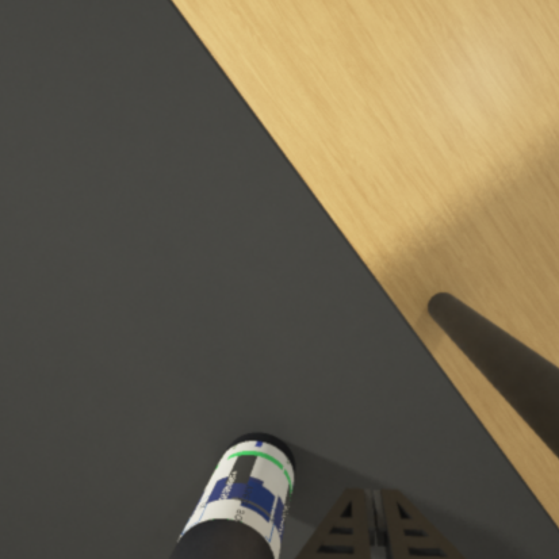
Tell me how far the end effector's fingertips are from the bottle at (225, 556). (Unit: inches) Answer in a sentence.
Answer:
Right now, the bottle at (225, 556) is 5.8in from the gripper tips.
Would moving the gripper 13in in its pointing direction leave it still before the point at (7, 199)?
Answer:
no
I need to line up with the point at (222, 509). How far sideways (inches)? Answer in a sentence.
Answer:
The arm's lateral step to align the jaws with the point at (222, 509) is 3.1in to the left.
